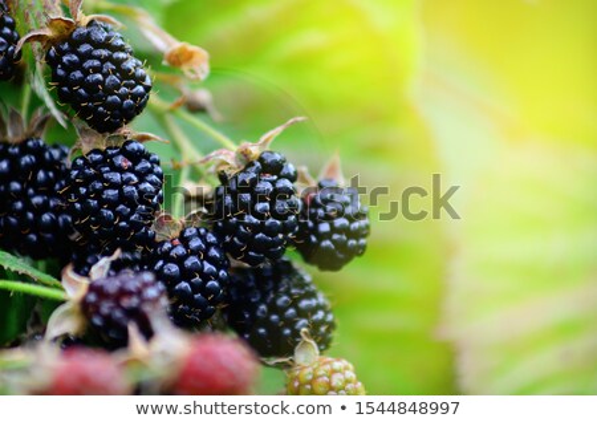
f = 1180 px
distance from camera to the blackberry at column 256, row 209? Report lengths in cm. Answer in JSON.

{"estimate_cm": 22.1}

The dried sepal at column 263, row 142 is how far from the camera? Report lengths in cm. Answer in JSON.

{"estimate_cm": 23.1}

If I'm looking through this camera, how far away is the point at column 530, row 278? Report lengths in cm. Answer in JSON.

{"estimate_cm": 30.5}

does the point at column 313, row 307 exceed 50 cm in distance from the camera
Answer in JSON.

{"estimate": false}

distance from camera to the point at column 376, row 211? Report lengths in cm. Answer in JSON.

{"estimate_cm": 29.9}

